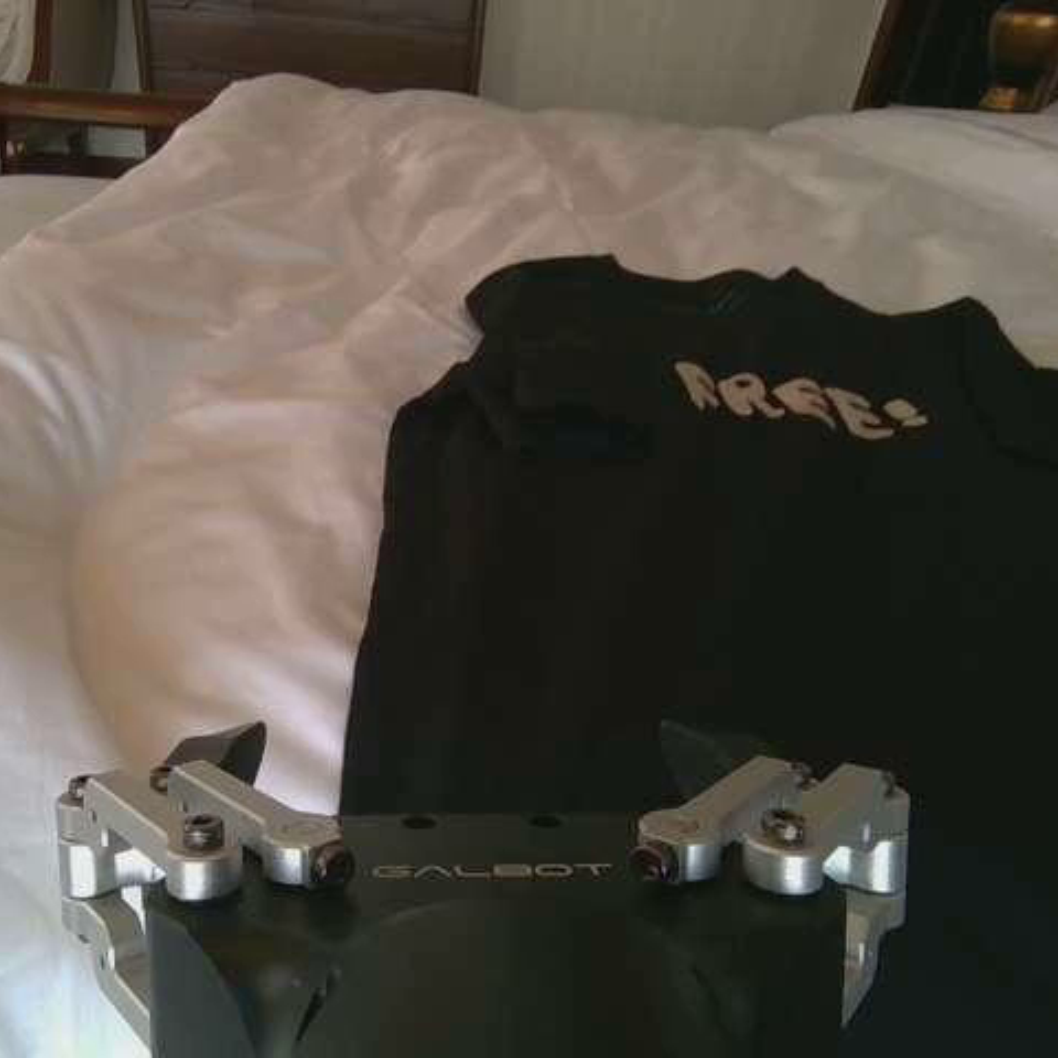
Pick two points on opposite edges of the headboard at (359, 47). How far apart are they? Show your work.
Actual span ≈ 112.3 cm
Endpoints: (139, 47), (481, 47)
Span in the image = 481 − 139 = 342 px
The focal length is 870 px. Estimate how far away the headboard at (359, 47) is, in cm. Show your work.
Distance = focal length × actual span ÷ span in the image = 870 × 112.3 ÷ 342 = 285.7 cm
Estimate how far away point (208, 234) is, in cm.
71.0
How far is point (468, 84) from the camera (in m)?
2.920
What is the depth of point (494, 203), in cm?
88.8
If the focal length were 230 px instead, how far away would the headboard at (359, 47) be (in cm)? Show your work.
Distance = focal length × actual span ÷ span in the image = 230 × 112.3 ÷ 342 = 75.5 cm
